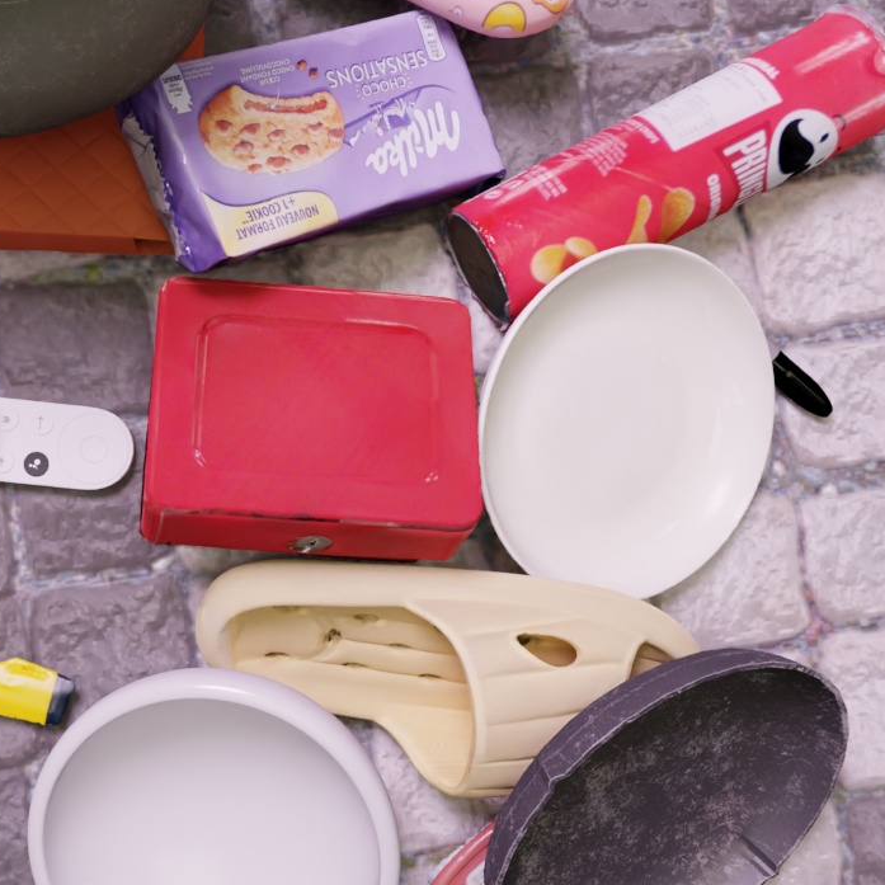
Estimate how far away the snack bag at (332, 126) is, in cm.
57.5
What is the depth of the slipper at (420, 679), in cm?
56.4
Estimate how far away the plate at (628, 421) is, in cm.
59.4
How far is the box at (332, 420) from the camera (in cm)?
56.5
